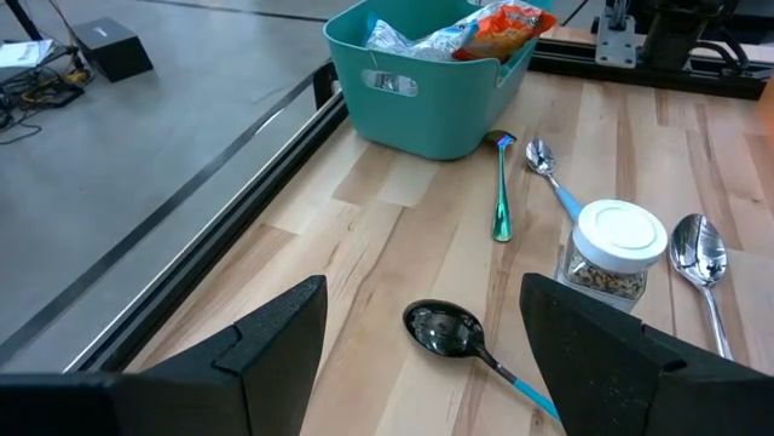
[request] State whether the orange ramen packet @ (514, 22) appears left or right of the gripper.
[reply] Right
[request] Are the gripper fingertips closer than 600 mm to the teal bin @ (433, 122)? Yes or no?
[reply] Yes
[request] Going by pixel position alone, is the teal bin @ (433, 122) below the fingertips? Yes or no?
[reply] No
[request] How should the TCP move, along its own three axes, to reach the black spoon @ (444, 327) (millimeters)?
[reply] Right: 27 mm, down: 107 mm, forward: 135 mm
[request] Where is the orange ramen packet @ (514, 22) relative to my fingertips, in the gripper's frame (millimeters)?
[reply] Right: 118 mm, up: 112 mm, forward: 358 mm
